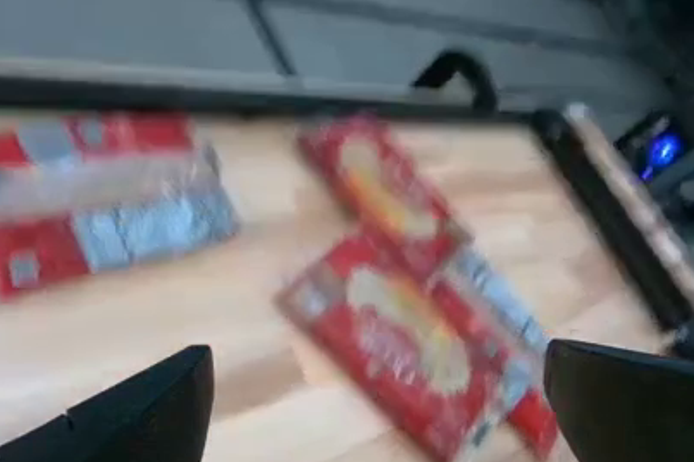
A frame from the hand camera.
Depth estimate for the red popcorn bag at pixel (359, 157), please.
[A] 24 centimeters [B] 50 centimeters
B
